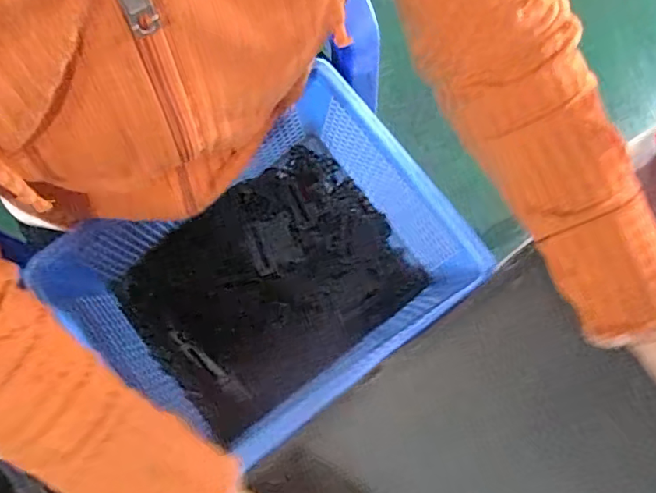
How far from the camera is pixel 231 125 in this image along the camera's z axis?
0.305 m

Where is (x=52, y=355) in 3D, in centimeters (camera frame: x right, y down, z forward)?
(-16.1, 6.4, 30.6)

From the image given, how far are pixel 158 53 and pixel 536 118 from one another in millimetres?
230

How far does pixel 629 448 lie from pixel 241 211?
372mm

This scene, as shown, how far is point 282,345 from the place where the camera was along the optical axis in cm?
48.3

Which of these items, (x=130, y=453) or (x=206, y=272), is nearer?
(x=130, y=453)

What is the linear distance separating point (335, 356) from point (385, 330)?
2.02 inches

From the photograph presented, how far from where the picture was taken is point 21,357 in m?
0.295

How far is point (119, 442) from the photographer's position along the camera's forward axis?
300 mm

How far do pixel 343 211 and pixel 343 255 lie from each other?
1.64 inches

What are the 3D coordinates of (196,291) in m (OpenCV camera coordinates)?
(-0.121, 0.041, 0.489)

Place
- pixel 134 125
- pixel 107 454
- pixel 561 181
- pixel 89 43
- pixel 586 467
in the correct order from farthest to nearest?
1. pixel 586 467
2. pixel 561 181
3. pixel 107 454
4. pixel 134 125
5. pixel 89 43

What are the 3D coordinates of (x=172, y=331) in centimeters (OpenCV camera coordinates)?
(-14.3, 7.8, 48.5)

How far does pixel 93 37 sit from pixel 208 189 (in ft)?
0.598

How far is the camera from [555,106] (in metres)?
0.329

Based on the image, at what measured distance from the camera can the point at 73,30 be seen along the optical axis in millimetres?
198

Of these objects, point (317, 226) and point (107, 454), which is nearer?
point (107, 454)

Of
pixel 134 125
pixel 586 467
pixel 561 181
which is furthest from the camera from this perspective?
pixel 586 467

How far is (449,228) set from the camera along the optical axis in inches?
16.84

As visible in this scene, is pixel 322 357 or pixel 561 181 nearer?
pixel 561 181

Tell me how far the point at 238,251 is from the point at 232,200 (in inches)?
1.85

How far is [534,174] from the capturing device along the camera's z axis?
349 millimetres

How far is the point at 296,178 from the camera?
50.7cm
